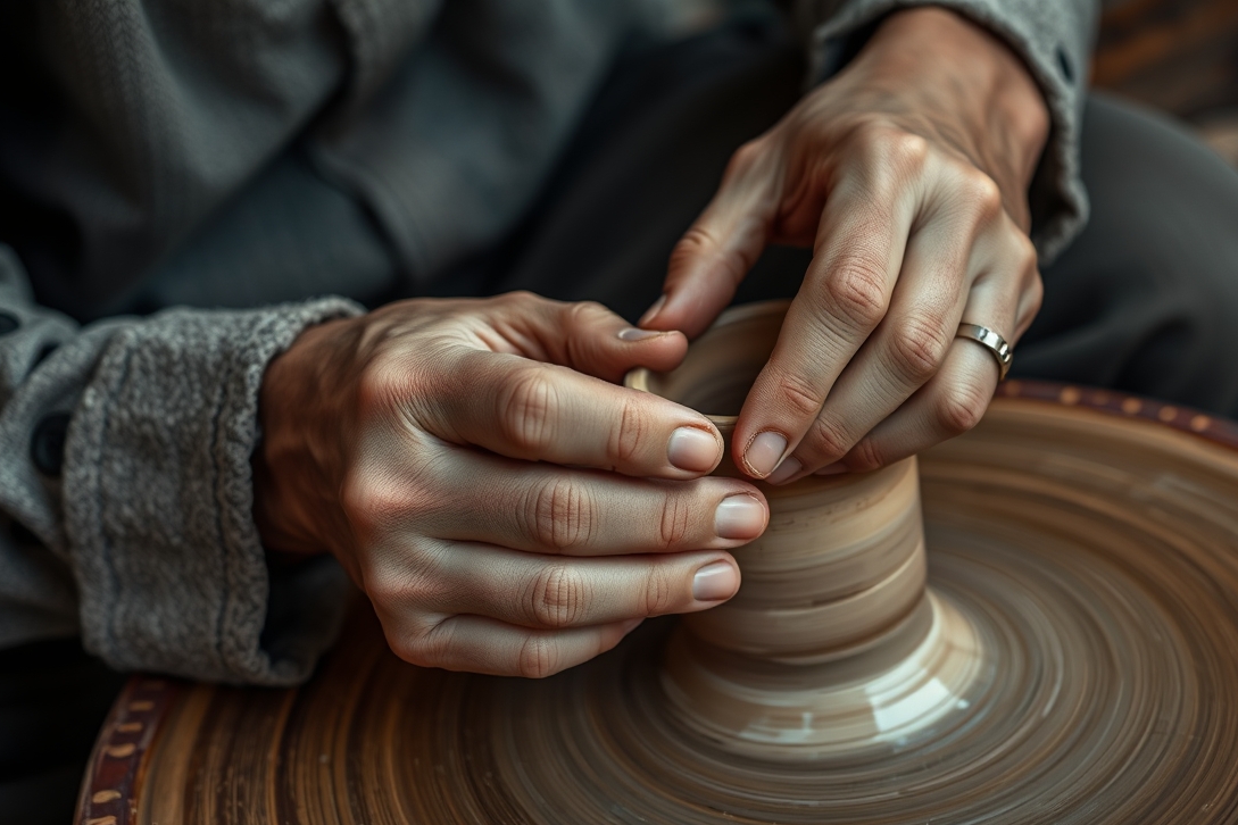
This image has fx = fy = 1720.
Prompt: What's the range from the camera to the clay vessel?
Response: In this image, the depth of the clay vessel is roughly 17.4 inches.

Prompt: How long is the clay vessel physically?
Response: The longest visible dimension of the clay vessel is 4.7 inches.

